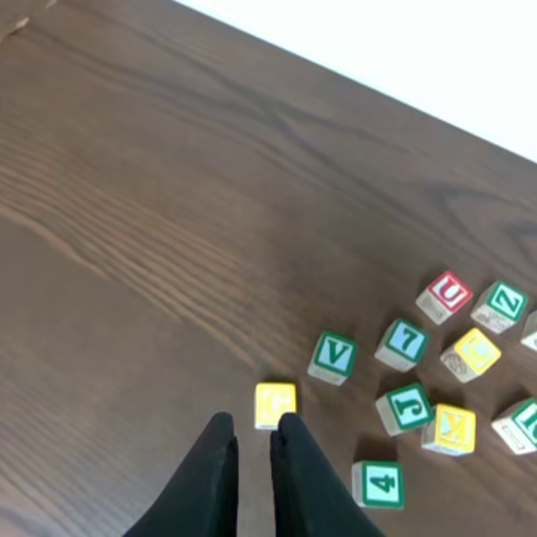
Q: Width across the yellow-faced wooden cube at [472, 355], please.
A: ~4.0cm
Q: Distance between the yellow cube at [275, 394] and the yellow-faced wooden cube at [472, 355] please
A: ~16.6cm
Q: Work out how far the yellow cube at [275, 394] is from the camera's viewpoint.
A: ~37.2cm
